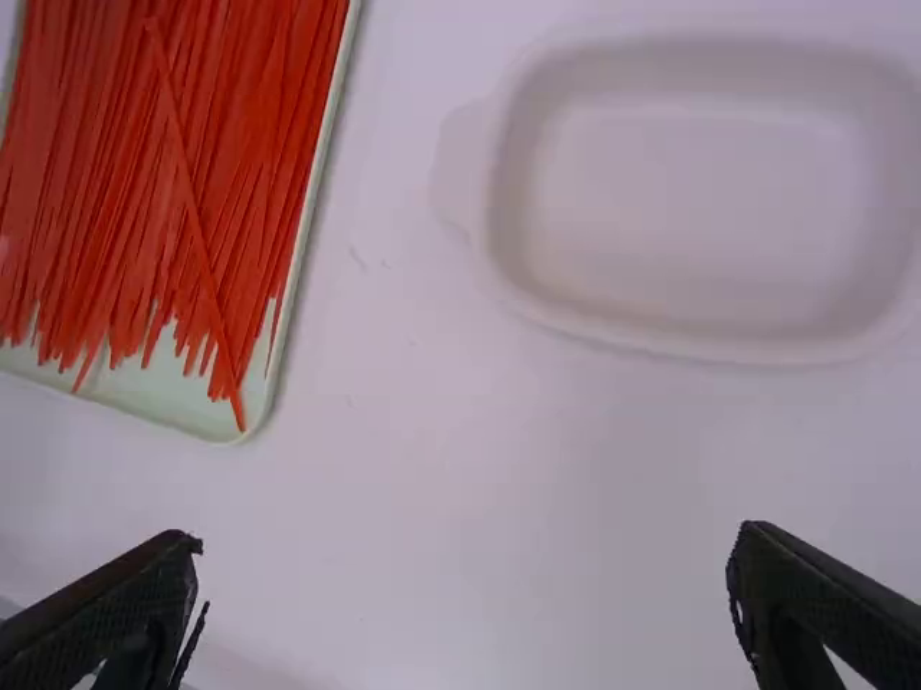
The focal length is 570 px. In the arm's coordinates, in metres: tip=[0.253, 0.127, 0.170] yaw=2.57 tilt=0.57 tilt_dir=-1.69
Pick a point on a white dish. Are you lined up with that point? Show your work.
White dish: pixel (475, 143)
Where the gripper would land: (574, 439)
Error right in the picture ≈ -0.040 m
Error up in the picture ≈ 0.145 m
Picture right, in the arm's axes = (cos(yaw), sin(yaw)) = (cos(2.57), sin(2.57)) = (-0.841, 0.541)
Picture up, in the arm's axes = (-sin(yaw), cos(yaw)) = (-0.541, -0.841)
Move = error right × picture right + error up × picture up = -0.040 × (-0.841, 0.541) + 0.145 × (-0.541, -0.841) = (-0.045, -0.144) m
New position = tip + move = (0.253, 0.127) + (-0.045, -0.144) = (0.208, -0.017) m
Distance to move = √((-0.045)² + (-0.144)²) = 0.151 m
Lined up (within 0.02 m)? 0.151 ≥ 0.02, so no
